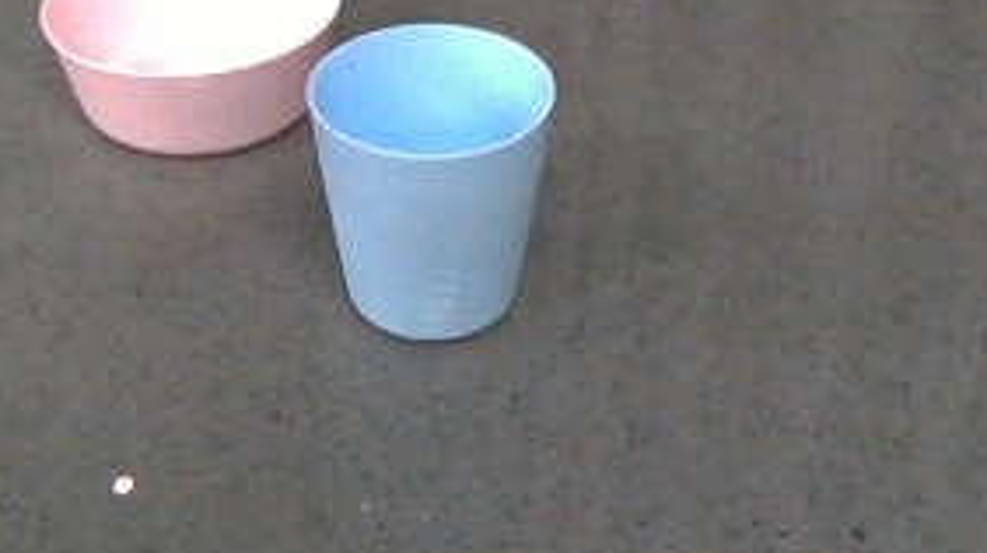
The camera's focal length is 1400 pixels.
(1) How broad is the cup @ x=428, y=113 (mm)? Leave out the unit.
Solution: 65
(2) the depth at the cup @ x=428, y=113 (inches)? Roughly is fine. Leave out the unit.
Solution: 19
